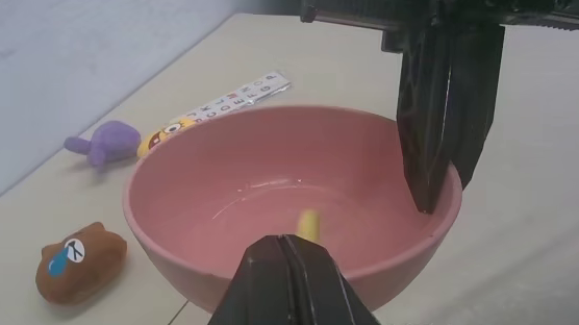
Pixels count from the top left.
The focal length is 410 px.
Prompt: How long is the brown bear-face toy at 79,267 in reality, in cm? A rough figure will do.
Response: 9

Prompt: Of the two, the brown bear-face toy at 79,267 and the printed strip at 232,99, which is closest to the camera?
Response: brown bear-face toy

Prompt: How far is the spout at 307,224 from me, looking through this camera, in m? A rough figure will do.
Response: 0.19

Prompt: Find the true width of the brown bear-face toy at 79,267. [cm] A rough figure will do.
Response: 6

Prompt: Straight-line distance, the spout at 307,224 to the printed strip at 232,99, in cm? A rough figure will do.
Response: 50

